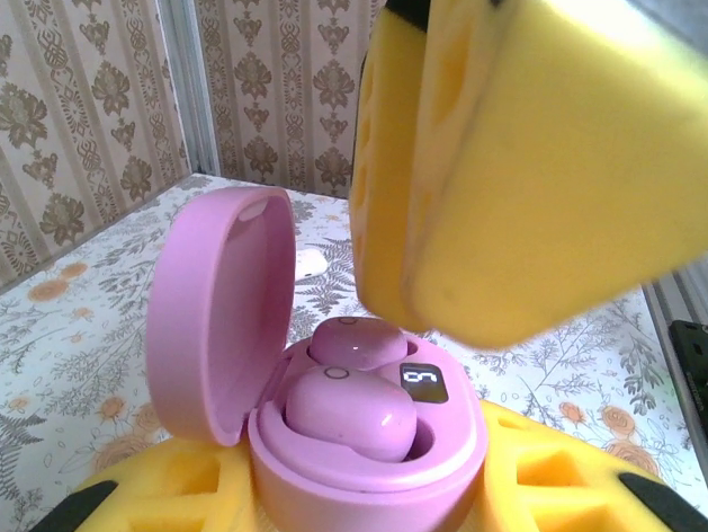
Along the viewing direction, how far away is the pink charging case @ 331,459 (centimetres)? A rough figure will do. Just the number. 6
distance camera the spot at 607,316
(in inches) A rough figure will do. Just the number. 19
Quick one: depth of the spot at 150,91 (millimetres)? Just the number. 689
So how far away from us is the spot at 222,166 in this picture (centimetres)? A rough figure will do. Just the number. 84
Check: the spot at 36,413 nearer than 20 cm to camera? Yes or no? no
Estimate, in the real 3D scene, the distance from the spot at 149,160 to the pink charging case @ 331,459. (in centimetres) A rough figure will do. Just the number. 77
